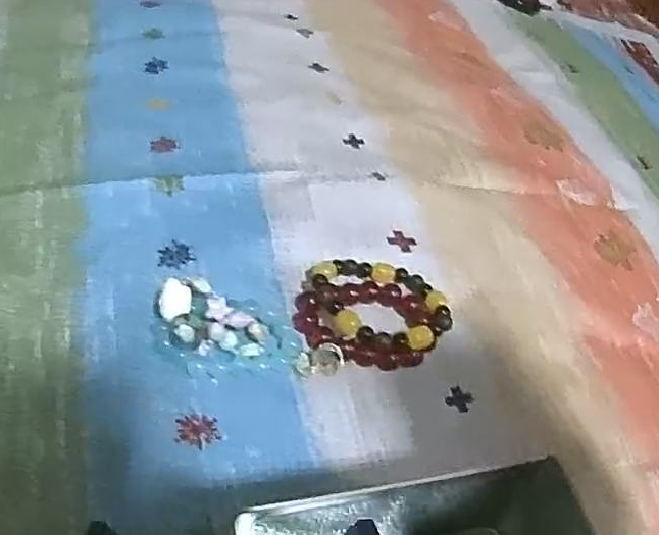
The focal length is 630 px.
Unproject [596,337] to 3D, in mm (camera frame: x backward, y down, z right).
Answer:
(-392, 40, 180)

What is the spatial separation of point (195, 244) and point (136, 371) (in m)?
0.10

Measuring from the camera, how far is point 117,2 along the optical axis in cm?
59.0

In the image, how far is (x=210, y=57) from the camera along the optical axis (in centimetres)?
53.2

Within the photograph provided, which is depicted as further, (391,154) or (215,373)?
(391,154)

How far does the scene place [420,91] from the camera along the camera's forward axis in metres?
0.56

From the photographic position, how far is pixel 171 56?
525mm

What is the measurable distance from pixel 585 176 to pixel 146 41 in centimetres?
40.8

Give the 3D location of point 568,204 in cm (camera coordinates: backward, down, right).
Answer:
(-48.6, -5.7, 19.5)

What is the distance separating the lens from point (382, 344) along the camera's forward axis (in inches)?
13.59

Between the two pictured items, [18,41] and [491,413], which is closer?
[491,413]

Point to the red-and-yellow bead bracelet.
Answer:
[372, 316]

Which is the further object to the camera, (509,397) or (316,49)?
(316,49)

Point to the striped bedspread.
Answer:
(15, 285)

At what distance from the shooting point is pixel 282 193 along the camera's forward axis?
16.31 inches

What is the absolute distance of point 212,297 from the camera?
1.097 feet

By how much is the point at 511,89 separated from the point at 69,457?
21.25 inches

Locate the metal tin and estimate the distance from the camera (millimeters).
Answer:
(576, 520), 224 millimeters

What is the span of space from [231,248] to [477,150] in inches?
9.43

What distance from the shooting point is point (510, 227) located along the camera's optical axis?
44.3cm
